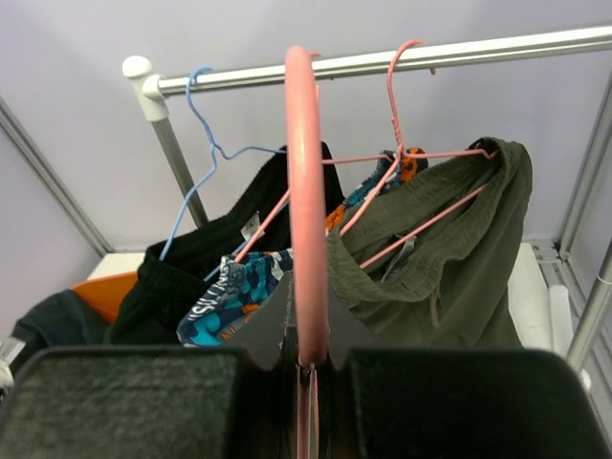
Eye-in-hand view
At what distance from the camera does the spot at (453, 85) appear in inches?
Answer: 25.0 inches.
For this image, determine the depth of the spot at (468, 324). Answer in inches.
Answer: 22.8 inches.
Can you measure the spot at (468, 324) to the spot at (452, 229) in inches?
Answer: 8.2 inches.
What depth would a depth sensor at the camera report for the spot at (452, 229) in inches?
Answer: 17.7 inches.
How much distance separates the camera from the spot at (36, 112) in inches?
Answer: 31.8 inches.
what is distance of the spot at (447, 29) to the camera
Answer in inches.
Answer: 22.9 inches.
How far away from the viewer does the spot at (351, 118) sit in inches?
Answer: 27.8 inches.
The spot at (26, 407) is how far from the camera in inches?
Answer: 1.2 inches.
